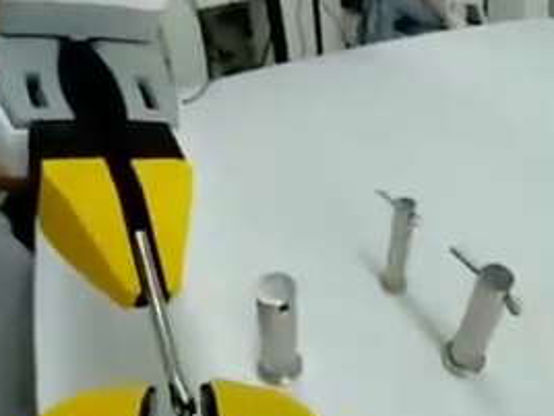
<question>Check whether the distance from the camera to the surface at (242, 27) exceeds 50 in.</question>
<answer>Yes</answer>
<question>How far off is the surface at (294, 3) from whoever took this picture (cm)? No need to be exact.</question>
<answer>Roughly 198 cm.</answer>
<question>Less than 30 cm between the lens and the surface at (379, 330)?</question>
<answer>Yes</answer>
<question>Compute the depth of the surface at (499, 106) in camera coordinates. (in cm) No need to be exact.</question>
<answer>The depth is 48 cm.</answer>
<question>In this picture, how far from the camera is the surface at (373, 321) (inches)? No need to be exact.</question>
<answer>10 in from the camera.</answer>
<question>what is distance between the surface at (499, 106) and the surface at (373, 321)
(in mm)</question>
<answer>Just about 366 mm.</answer>
